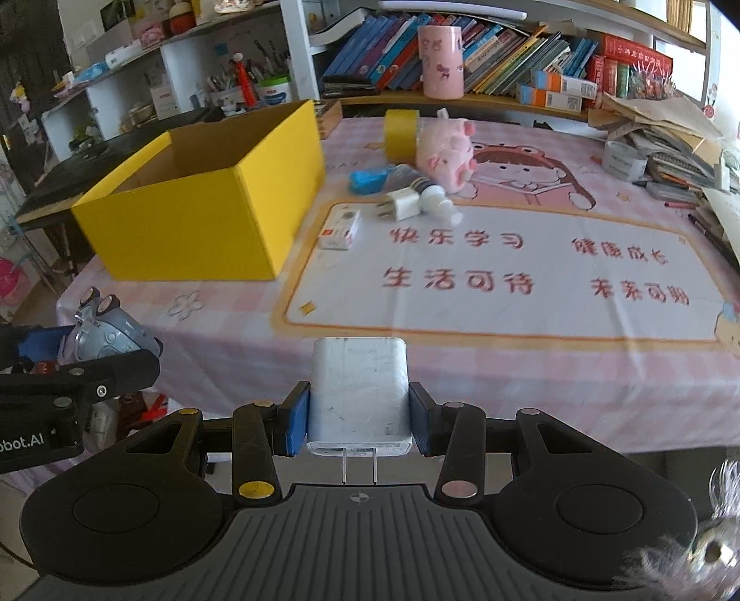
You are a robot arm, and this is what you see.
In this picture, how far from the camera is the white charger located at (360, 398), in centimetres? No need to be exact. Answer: about 13 centimetres
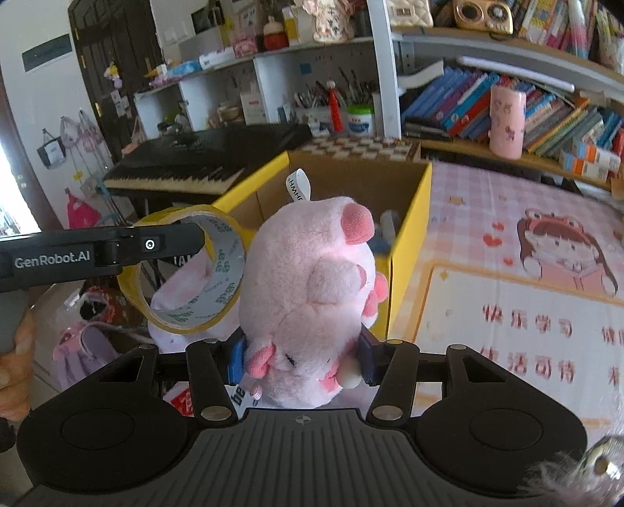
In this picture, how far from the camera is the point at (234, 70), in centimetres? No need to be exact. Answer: about 102 centimetres
